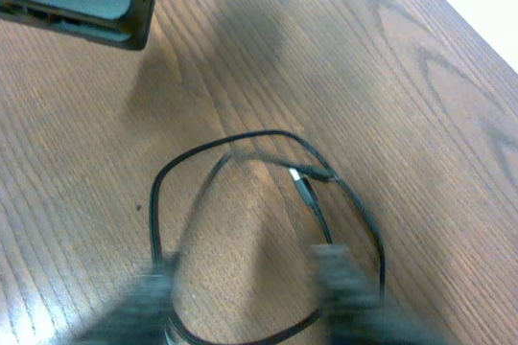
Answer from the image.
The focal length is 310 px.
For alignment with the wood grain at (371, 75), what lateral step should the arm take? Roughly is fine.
I'd say 0.13 m right.

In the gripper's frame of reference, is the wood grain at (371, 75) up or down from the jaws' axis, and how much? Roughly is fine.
The gripper should go 0.03 m up.

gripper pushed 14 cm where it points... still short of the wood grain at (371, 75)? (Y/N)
Y

